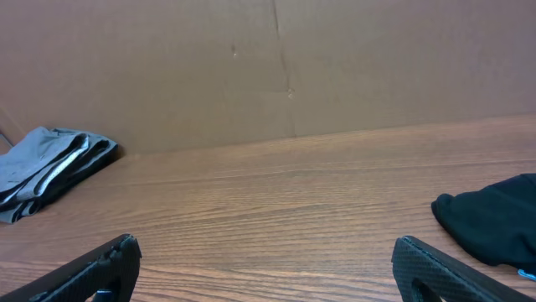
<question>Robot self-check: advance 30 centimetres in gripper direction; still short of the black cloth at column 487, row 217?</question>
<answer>no</answer>
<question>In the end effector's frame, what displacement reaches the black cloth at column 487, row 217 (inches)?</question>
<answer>right: 9.6 / down: 4.7 / forward: 6.6</answer>
